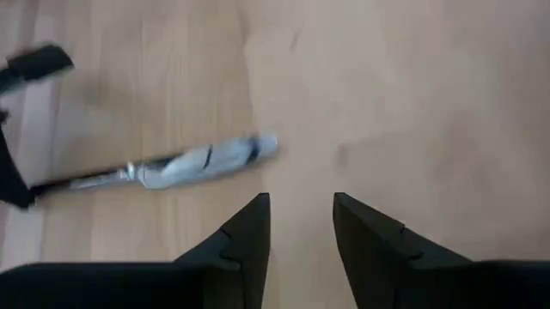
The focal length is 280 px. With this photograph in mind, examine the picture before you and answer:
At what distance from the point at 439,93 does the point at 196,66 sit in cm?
18.0

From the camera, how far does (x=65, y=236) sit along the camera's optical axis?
219 millimetres

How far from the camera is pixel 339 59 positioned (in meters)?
0.194

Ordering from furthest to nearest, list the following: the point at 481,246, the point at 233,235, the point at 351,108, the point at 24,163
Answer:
the point at 24,163, the point at 351,108, the point at 481,246, the point at 233,235

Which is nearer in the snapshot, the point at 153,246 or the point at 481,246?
the point at 481,246

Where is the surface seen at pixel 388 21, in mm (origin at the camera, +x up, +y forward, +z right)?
(93, 191, 77)

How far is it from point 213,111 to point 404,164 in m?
0.138

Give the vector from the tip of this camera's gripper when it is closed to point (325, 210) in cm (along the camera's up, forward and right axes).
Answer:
(-1.5, 5.8, 1.9)

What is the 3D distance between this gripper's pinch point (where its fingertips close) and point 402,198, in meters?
0.078

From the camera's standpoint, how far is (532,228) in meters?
0.136

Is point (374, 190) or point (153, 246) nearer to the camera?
point (374, 190)

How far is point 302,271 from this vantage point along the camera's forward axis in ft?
0.529

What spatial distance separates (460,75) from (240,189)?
0.155 m

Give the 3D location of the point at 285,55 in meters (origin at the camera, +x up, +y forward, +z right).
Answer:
(0.075, 0.207, 0.007)

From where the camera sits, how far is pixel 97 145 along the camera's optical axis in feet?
0.778

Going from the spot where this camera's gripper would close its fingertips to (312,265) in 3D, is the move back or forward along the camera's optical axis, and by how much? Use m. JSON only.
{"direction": "forward", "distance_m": 0.052}

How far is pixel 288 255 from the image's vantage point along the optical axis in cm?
16.6

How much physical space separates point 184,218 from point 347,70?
5.98 inches

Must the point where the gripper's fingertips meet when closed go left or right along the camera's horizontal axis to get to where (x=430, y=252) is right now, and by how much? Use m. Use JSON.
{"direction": "right", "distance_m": 0.024}

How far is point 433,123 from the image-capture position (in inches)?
6.43

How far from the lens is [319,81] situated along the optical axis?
0.193 m

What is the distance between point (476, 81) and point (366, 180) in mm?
88

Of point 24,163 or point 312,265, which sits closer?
point 312,265

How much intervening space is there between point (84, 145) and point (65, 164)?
0.077 feet

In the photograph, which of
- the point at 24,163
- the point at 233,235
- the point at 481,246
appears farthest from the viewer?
the point at 24,163

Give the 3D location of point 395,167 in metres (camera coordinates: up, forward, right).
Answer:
(-0.007, 0.163, 0.070)

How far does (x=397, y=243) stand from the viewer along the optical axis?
2.61 inches
